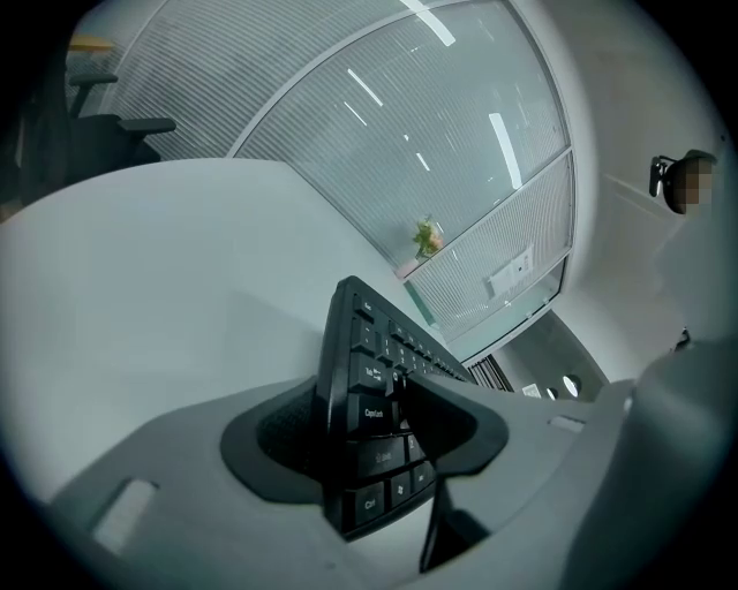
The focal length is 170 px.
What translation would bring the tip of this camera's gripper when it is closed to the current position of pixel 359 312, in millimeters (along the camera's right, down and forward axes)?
(-17, -40, 10)

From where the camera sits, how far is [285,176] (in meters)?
0.498

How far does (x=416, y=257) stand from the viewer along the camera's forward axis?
86.4 cm

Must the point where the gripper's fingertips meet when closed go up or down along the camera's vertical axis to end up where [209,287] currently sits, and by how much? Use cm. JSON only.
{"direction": "up", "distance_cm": 5.9}

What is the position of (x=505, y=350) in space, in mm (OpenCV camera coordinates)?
(3209, 1373, 3449)

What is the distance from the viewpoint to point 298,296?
209 mm

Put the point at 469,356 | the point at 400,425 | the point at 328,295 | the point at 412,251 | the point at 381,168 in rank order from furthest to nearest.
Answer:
the point at 469,356
the point at 412,251
the point at 381,168
the point at 328,295
the point at 400,425

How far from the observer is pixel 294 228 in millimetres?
321

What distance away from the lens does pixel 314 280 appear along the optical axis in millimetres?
262

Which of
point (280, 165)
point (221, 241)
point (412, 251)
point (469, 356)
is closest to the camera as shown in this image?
point (221, 241)

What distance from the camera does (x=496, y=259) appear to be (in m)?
1.117

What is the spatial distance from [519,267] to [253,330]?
1780 mm

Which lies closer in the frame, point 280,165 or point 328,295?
point 328,295

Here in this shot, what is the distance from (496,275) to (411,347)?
1.478 meters

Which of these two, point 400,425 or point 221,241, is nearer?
point 400,425

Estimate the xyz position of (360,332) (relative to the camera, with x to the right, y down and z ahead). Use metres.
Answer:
(-0.007, 0.025, 0.109)

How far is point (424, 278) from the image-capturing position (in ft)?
3.644

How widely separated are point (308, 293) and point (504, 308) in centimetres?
198.7

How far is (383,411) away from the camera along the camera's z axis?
0.320 feet

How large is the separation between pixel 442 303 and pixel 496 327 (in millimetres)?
1099

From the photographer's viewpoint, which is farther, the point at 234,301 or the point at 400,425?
the point at 234,301

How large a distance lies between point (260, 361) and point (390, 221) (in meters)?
0.847

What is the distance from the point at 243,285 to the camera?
15.2cm

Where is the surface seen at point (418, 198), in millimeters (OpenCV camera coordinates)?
(228, -470, 780)

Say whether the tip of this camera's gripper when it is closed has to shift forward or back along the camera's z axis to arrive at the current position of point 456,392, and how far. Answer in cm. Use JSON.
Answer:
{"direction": "back", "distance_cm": 3.3}

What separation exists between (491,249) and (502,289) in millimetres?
531

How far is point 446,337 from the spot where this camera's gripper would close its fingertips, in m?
1.718
